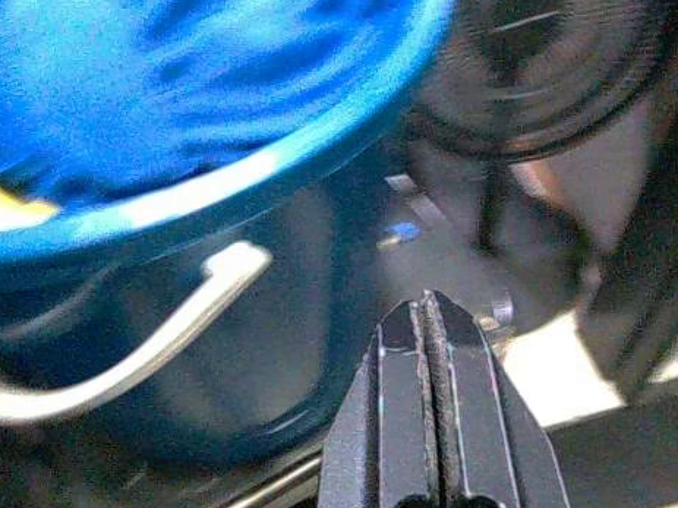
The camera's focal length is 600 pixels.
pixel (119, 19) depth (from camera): 25 cm
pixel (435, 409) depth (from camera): 8 cm
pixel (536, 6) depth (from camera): 58 cm
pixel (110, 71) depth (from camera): 25 cm
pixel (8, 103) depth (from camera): 23 cm
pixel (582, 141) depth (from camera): 72 cm
